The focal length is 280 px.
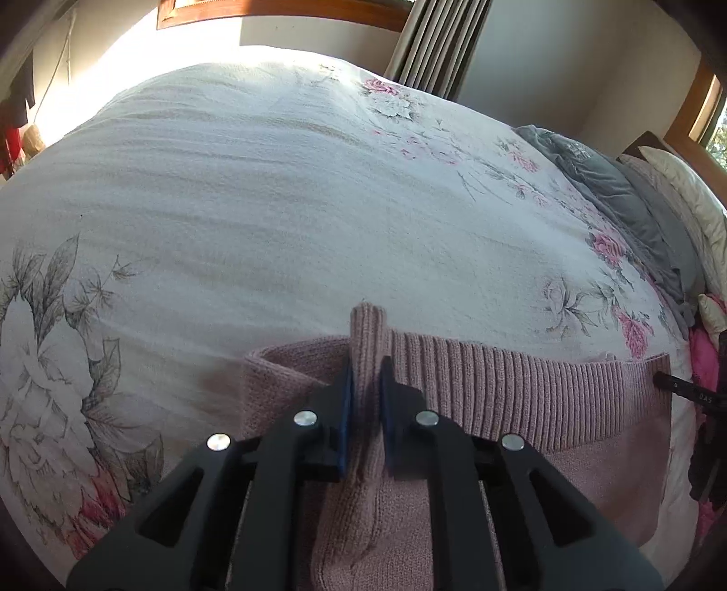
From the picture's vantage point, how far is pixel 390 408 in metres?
0.087

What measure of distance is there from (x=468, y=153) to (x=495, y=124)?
31.8cm

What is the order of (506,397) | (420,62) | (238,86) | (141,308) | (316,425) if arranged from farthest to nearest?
(420,62) > (238,86) > (506,397) > (141,308) > (316,425)

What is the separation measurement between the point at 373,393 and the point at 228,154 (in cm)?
24.0

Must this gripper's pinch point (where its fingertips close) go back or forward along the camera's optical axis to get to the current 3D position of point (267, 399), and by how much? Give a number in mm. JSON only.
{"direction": "back", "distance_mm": 29}

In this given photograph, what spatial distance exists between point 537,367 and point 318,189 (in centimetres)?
22.0

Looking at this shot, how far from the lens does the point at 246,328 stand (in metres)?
0.141

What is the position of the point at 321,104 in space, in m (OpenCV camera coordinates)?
(-0.072, -0.318, 0.371)

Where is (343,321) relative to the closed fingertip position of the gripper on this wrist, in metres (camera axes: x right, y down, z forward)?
(-0.013, -0.022, 0.035)

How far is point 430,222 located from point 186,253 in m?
0.212

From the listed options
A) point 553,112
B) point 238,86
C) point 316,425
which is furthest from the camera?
point 553,112

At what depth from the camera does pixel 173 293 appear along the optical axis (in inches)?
5.30

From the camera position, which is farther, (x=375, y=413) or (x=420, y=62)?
(x=420, y=62)

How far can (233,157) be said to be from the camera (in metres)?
0.214

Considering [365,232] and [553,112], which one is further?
[553,112]

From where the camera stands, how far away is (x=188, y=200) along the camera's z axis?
17.0cm

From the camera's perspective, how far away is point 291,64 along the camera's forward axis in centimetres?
46.2

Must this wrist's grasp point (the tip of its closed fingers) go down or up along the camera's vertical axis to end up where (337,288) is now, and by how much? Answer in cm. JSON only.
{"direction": "up", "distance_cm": 4.2}

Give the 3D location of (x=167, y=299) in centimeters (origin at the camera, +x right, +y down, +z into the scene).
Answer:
(-11.3, 0.0, 13.2)

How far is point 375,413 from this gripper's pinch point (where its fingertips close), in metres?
0.025

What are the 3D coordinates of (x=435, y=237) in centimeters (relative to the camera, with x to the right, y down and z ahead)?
(6.4, -5.8, 25.0)

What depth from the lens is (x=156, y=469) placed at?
0.089 m

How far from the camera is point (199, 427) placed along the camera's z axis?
10.9cm

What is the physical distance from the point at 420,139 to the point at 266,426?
47.7 centimetres

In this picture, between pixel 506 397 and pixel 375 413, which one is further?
pixel 506 397

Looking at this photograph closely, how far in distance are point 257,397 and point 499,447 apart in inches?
3.50

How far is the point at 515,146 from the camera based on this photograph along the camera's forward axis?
0.593 metres
